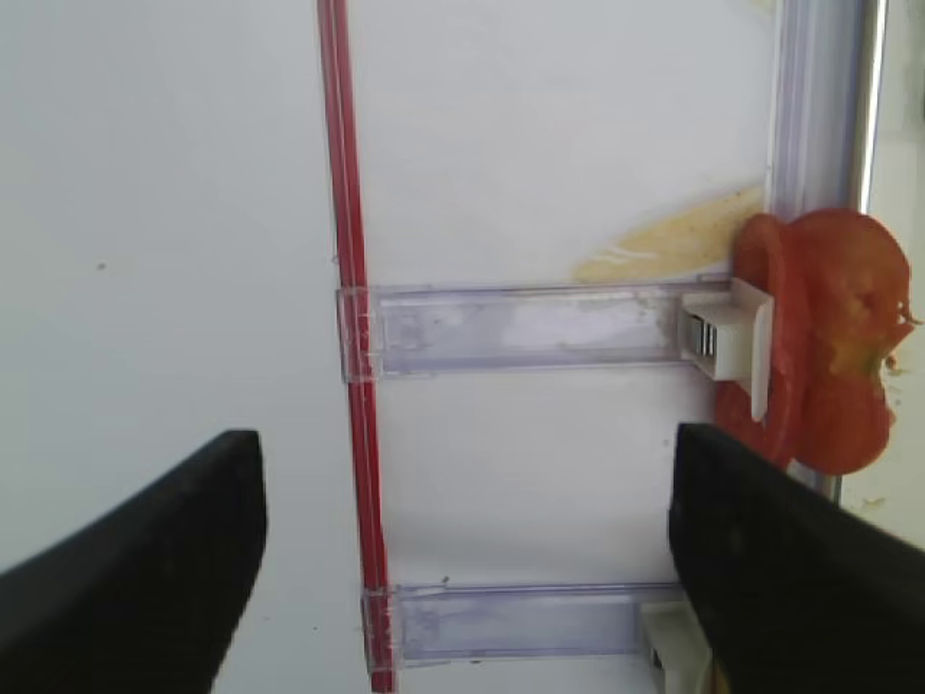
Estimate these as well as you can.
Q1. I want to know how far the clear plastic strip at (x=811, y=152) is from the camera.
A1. 26.4 cm

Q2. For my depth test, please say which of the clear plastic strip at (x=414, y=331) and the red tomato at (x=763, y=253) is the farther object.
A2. The clear plastic strip

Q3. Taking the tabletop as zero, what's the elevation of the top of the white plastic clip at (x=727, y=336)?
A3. 5.0 cm

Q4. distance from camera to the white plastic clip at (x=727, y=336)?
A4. 23.7 cm

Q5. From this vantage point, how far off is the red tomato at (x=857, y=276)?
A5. 22.7 cm

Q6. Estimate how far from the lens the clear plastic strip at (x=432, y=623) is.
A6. 31.8 cm

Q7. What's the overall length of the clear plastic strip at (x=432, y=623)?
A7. 10.9 cm

